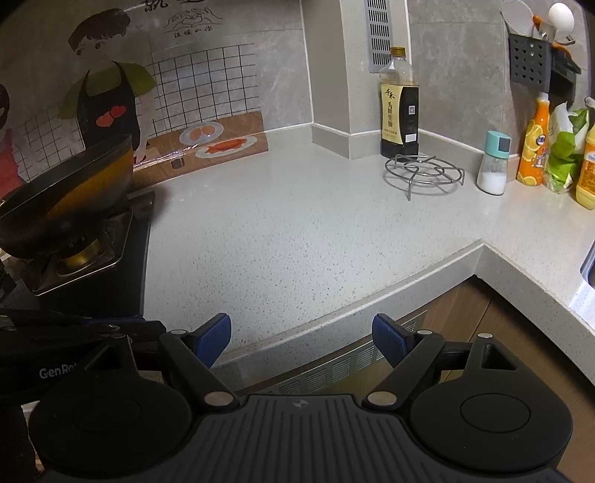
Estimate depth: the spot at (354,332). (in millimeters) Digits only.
276
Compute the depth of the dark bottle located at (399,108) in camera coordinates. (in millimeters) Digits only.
512
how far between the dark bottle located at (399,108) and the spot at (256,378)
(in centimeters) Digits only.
56.7
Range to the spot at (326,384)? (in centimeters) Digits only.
35.6
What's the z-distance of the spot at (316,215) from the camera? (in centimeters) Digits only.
42.3
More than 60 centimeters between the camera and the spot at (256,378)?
nope
